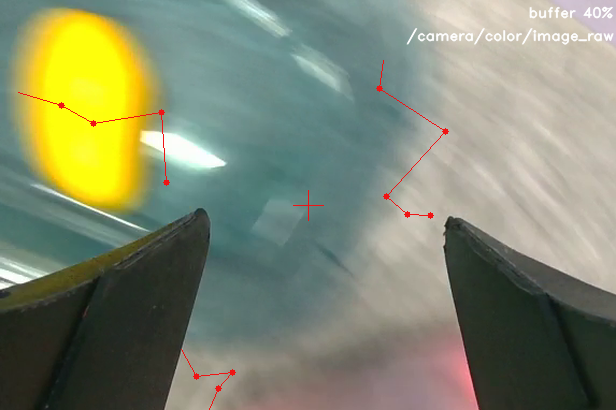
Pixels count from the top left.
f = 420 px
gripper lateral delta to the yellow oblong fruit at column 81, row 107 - left: 15.0cm
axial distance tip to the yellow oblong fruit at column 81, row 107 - 10.3cm
